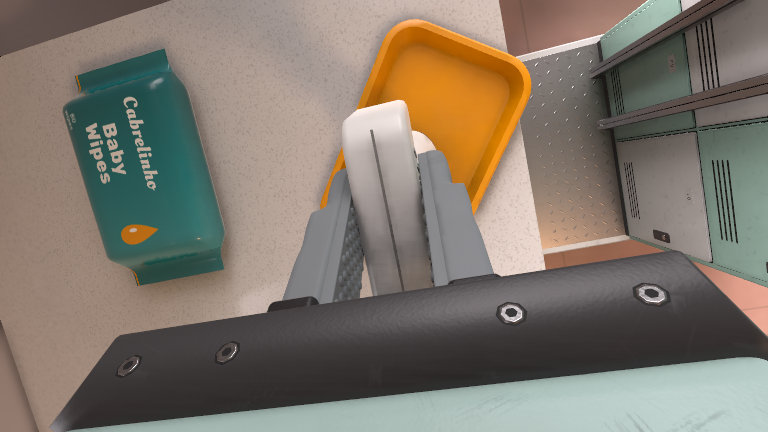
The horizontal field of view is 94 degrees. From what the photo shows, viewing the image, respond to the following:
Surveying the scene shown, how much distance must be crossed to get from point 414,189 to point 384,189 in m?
0.010

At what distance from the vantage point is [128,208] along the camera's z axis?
0.329 m

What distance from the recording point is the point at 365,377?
55 millimetres

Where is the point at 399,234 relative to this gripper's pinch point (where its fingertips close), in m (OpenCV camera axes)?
(0.002, 0.021, -0.029)

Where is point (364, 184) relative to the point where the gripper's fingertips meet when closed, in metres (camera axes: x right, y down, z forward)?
(-0.010, 0.004, -0.029)

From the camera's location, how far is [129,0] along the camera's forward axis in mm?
743

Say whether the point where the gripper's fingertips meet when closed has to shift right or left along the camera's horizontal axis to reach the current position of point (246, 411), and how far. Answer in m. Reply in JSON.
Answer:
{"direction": "left", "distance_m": 0.025}

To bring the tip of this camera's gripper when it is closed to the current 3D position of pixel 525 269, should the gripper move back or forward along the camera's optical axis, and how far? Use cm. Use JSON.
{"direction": "forward", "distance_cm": 19.0}

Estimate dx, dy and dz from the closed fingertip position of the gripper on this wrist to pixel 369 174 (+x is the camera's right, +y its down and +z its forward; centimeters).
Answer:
(-0.8, 0.1, -2.9)

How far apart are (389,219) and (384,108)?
42 mm

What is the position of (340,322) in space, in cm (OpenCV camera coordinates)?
(-0.8, 1.9, 6.5)

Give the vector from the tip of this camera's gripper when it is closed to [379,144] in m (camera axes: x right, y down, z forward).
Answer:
(-0.005, -0.009, -0.030)

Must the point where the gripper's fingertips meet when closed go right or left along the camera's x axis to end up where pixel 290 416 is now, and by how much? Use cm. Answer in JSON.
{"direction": "left", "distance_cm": 1.7}

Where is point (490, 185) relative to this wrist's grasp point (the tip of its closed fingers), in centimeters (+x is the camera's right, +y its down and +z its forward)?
(9.6, -1.3, 18.4)

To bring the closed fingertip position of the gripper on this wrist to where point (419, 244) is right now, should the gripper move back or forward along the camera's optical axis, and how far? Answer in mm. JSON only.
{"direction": "back", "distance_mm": 30}

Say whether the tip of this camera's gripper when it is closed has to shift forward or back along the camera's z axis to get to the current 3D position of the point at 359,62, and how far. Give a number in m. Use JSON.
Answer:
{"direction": "forward", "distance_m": 0.184}

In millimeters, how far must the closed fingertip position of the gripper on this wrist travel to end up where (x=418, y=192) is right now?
32

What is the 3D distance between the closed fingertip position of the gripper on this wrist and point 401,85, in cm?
20.9

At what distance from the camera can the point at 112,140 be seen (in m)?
0.322

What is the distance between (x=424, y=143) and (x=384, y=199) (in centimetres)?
14.8
